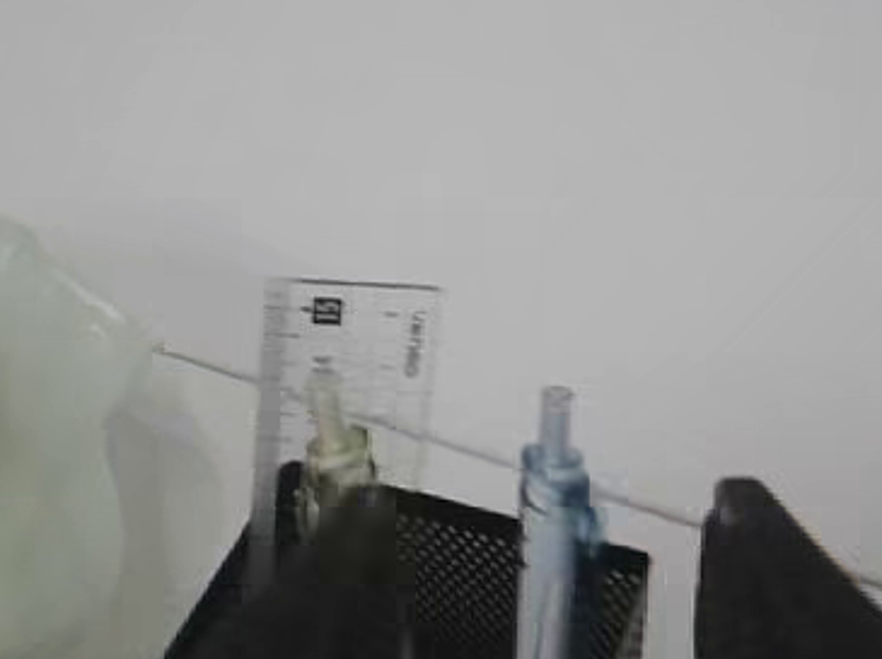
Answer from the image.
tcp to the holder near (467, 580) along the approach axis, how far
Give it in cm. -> 8.4cm more.
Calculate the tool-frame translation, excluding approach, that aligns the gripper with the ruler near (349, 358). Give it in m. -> The gripper should go 0.032m to the left and 0.026m down.
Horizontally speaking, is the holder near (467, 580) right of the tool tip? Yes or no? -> No
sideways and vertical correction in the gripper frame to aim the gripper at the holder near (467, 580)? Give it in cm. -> It's 1.3cm to the left and 7.6cm down.
